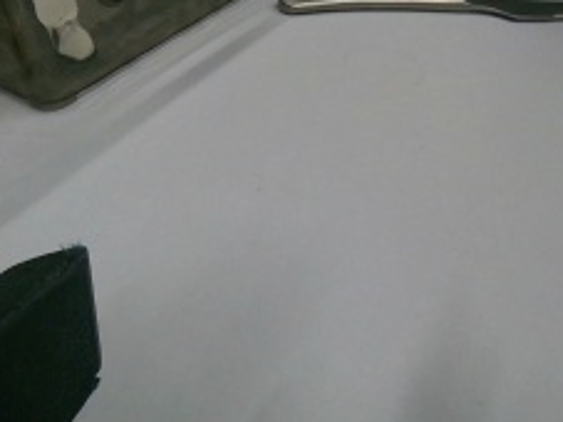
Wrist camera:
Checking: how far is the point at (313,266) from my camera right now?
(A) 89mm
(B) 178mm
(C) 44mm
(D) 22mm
(B) 178mm
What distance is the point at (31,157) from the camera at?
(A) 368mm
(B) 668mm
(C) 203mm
(C) 203mm
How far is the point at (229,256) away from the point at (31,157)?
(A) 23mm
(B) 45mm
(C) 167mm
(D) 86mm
(D) 86mm
